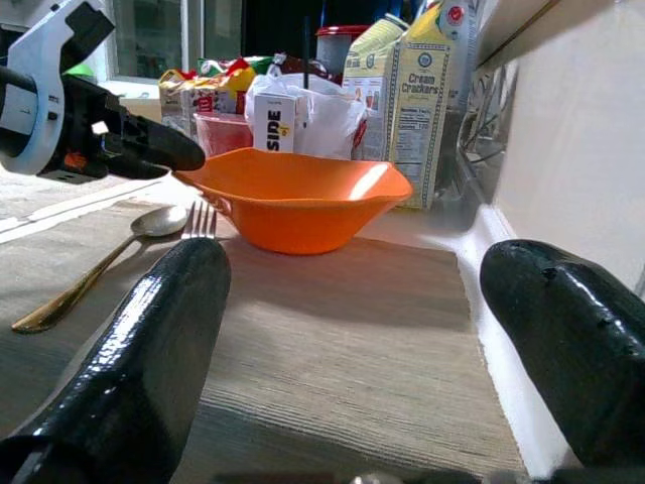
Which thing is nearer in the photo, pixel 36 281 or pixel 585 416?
pixel 585 416

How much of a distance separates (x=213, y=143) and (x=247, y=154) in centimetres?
10.9

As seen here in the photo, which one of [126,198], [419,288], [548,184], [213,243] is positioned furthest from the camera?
[126,198]

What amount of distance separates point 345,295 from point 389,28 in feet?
1.275

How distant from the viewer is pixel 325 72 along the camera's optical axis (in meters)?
0.563

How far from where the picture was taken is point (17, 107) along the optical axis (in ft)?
0.699

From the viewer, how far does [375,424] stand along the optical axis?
6.20 inches

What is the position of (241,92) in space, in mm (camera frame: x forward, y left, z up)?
(576, 112, 207)

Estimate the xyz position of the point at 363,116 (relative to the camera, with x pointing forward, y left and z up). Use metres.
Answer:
(0.440, -0.046, 0.132)

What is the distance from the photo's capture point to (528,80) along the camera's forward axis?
33.0cm

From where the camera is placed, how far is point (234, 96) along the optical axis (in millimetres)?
568

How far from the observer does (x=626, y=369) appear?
5.9cm

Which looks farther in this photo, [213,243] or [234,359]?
[234,359]

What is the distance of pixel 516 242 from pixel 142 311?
79mm

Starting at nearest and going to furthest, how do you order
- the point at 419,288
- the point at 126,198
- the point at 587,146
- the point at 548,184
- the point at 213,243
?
the point at 213,243 → the point at 587,146 → the point at 548,184 → the point at 419,288 → the point at 126,198

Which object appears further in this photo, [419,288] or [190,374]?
[419,288]

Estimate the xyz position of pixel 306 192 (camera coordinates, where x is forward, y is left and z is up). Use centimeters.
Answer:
(40.5, 1.4, 4.6)

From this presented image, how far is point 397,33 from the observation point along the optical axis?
1.600 ft

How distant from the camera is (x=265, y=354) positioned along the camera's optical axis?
0.194 meters

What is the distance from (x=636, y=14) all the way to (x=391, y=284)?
0.605 ft

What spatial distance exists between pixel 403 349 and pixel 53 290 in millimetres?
197

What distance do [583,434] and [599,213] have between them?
0.369 ft

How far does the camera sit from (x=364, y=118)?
0.443 metres
